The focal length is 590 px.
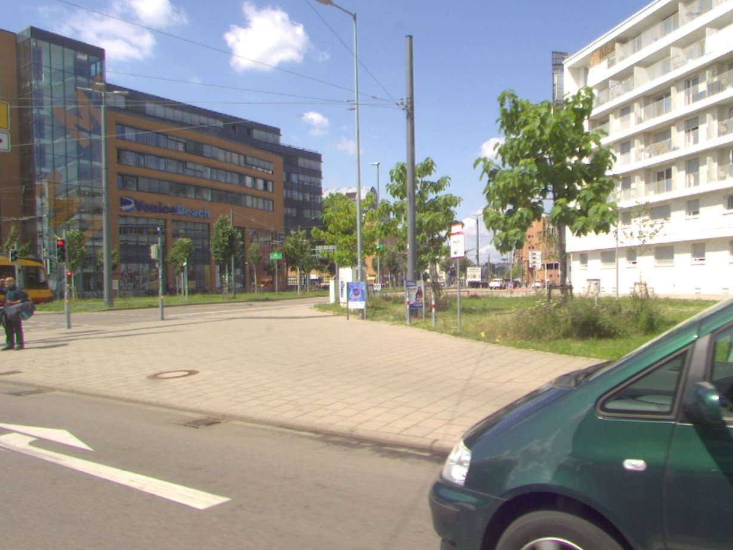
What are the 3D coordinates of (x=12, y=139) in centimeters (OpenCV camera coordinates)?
(-921, -342, 1721)

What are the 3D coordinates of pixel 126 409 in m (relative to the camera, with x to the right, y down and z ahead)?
(-3.09, 1.69, 8.17)

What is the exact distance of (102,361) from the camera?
40.1ft

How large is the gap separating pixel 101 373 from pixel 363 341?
513cm

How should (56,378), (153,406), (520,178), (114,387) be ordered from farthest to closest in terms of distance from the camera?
(520,178)
(56,378)
(114,387)
(153,406)

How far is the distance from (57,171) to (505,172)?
71.9 m

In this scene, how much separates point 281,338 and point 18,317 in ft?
20.1

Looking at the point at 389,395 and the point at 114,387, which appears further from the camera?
the point at 114,387

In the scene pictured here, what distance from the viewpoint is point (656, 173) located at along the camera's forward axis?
43491mm

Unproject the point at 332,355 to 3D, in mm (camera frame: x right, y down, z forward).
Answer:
(-624, 1493, 11487)

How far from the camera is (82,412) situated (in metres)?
7.97

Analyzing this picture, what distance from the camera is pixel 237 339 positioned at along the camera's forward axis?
15.1m

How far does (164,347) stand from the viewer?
14000mm

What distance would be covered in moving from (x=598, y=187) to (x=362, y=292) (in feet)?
31.6

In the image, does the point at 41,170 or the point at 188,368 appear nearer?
the point at 188,368

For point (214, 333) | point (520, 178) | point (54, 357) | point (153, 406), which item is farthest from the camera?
point (214, 333)

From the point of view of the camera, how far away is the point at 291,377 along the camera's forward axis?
9459 mm

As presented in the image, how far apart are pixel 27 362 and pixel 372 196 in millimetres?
21231

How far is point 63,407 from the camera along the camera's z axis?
329 inches

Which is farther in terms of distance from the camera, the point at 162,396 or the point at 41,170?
the point at 41,170

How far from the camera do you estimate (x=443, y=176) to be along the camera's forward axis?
22.9m

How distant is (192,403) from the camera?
808 centimetres

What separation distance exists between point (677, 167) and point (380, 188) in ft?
70.7
